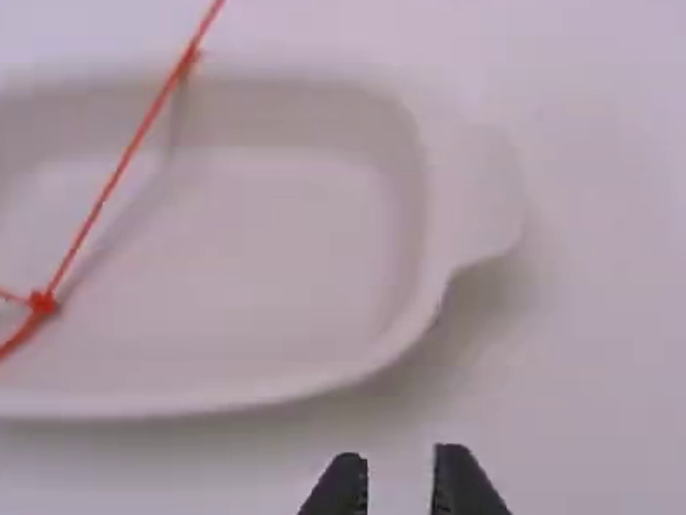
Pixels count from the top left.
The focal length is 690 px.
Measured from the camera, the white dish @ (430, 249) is 19.6 cm away.
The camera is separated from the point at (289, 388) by 17.6 cm.
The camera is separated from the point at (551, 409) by 20.4 cm.
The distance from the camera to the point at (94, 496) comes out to 20.2 cm.
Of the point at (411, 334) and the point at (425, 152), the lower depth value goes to the point at (411, 334).
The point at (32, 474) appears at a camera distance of 20.8 cm.
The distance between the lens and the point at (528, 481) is 19.3 cm.
